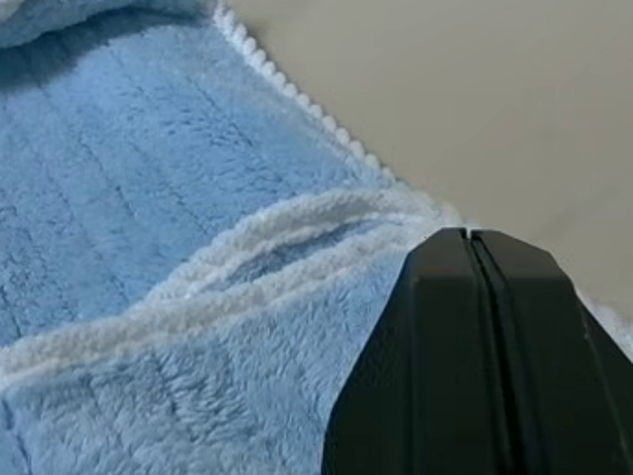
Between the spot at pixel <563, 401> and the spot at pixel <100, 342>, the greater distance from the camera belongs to the spot at pixel <100, 342>.
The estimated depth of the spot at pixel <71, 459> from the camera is 0.097 m.
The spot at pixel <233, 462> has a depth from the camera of 0.098 m.
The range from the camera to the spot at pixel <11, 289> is 0.161 m.
